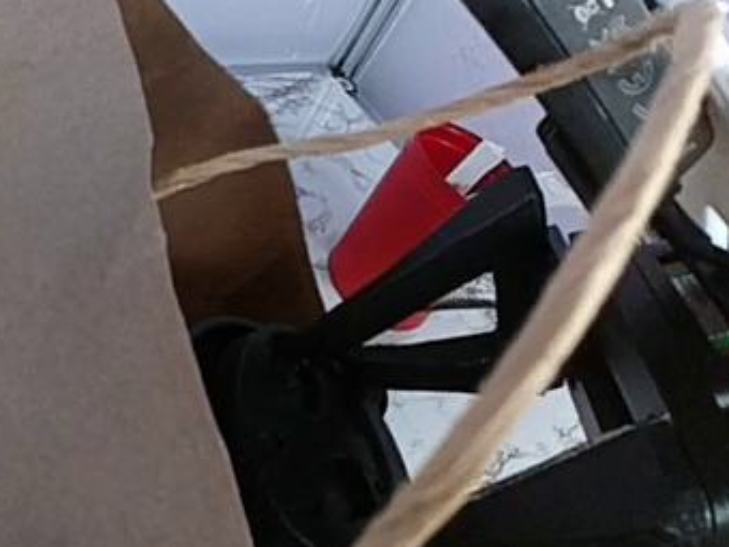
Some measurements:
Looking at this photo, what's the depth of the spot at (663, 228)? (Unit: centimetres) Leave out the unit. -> 14.5
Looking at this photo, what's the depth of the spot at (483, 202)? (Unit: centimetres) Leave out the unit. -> 18.4
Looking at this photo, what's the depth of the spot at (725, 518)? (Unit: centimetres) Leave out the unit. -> 9.9
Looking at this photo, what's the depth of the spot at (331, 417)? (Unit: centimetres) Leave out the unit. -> 17.3
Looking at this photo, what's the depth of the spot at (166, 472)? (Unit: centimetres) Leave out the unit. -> 9.9
